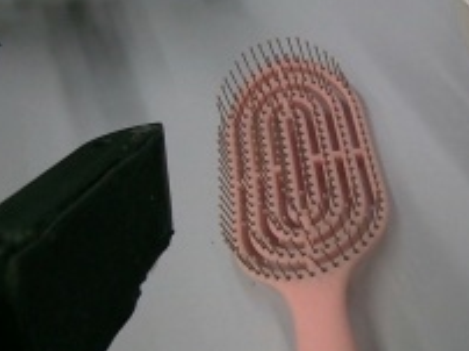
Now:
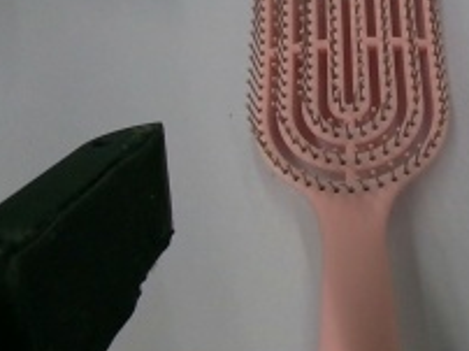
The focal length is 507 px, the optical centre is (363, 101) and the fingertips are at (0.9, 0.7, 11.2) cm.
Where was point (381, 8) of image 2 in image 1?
[320, 131]
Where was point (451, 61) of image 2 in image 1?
[385, 162]
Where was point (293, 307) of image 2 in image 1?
out of view
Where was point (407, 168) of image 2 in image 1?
[356, 248]
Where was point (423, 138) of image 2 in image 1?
[368, 223]
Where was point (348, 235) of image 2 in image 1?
[314, 310]
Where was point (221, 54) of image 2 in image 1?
[197, 200]
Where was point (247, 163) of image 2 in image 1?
[230, 279]
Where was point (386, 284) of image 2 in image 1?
[351, 346]
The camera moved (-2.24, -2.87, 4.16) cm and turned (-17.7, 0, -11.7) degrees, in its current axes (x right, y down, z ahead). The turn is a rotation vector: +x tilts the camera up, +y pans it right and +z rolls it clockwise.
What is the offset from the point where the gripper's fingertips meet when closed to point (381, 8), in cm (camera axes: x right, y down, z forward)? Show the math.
Match in image 1: (320, 131)
Lens distortion: small
Corrected for the turn = (320, 131) rotated by (17.7, 0, 11.7) degrees = (330, -37)
Shift in x = 330 − 381 = -51 px
Pixels from centre = 330 − 363 = -33 px
Depth = (focal length × move right − pixels from centre × move ahead) / shift = (507 × (-2.24) − (-33) × 4.16) / (-51) = (-1135.68 − (-137.28)) / (-51) = -998.4 / (-51) = 19.6 cm
Right of the camera = (x − centre x) × depth / focal length = (381 − 363) × 19.6 / 507 = 0.7 cm
Down from the camera = (y − centre y) × depth / focal length = (8 − 101) × 19.6 / 507 = -3.6 cm
Offset = (right, down, depth) − fingertips = (0.7, -3.6, 19.6) − (0.9, 0.7, 11.2) = (-0.2, -4.3, 8.4) cm
Between the fingers? no
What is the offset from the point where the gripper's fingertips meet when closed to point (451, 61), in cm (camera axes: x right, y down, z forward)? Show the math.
Match in image 1: (385, 162)
Lens distortion: small
Corrected for the turn = (385, 162) rotated by (17.7, 0, 11.7) degrees = (388, 8)
Shift in x = 388 − 451 = -63 px
Pixels from centre = 388 − 363 = 25 px
Depth = (focal length × move right − pixels from centre × move ahead) / shift = (507 × (-2.24) − 25 × 4.16) / (-63) = (-1135.68 − 104) / (-63) = -1239.68 / (-63) = 19.7 cm
Right of the camera = (x − centre x) × depth / focal length = (451 − 363) × 19.7 / 507 = 3.4 cm
Down from the camera = (y − centre y) × depth / focal length = (61 − 101) × 19.7 / 507 = -1.6 cm
Offset = (right, down, depth) − fingertips = (3.4, -1.6, 19.7) − (0.9, 0.7, 11.2) = (2.5, -2.3, 8.5) cm
Between the fingers? no
